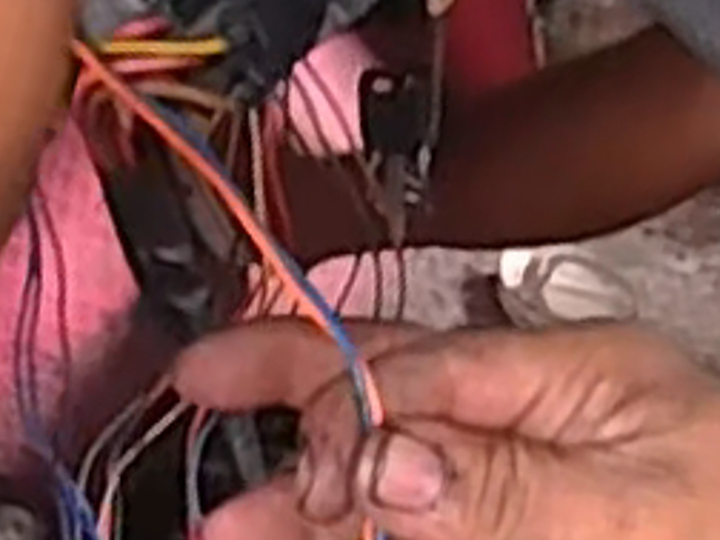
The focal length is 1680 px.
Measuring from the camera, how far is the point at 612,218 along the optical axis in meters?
1.052

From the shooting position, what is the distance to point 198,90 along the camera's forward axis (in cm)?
41.3

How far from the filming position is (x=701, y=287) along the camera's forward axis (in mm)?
1463

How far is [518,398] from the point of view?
13.99 inches

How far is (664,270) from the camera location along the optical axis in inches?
58.48

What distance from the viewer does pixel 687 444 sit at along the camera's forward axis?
1.108 feet

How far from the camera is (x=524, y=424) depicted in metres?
0.356

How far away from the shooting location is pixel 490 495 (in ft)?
1.109

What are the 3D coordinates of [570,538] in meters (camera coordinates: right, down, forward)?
(0.042, 0.054, 0.331)

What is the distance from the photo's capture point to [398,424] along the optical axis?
1.138 ft
